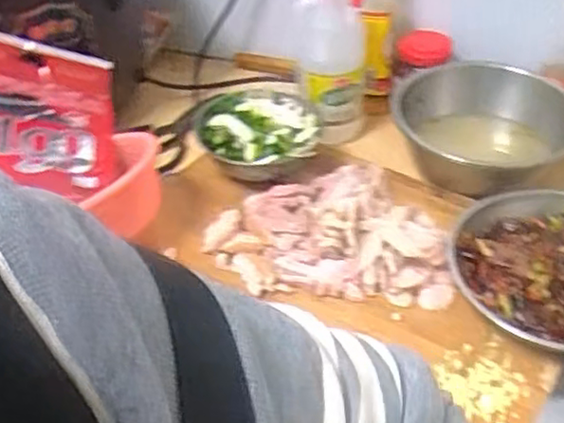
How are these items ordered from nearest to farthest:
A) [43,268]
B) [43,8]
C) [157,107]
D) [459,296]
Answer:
[43,268] < [459,296] < [43,8] < [157,107]

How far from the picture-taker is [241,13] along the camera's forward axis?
99.2 cm

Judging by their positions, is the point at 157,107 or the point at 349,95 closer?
the point at 349,95

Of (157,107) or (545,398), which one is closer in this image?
(545,398)

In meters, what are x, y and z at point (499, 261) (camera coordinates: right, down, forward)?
(0.222, 0.051, 0.645)

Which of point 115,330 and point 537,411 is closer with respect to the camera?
point 115,330

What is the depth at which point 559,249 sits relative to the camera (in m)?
0.642

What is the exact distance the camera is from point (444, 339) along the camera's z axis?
1.934 ft

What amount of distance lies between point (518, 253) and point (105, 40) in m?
0.604

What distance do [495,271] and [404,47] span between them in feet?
1.173

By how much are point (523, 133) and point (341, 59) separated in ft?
0.836

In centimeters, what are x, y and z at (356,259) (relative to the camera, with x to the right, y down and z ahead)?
(7.6, 4.8, 64.9)

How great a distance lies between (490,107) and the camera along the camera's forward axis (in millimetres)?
866

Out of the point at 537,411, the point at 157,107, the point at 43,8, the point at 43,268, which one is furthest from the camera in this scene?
the point at 157,107

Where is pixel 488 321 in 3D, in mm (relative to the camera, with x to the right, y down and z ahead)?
(194, 102, 589)

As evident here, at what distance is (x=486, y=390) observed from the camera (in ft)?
1.785

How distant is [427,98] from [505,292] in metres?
0.326

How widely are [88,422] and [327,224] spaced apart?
0.504 metres

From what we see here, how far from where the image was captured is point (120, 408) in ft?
0.598

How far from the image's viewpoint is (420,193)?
0.752 m

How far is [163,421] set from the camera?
185mm

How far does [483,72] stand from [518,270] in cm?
32.1

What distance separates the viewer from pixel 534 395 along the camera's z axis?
54.1 cm
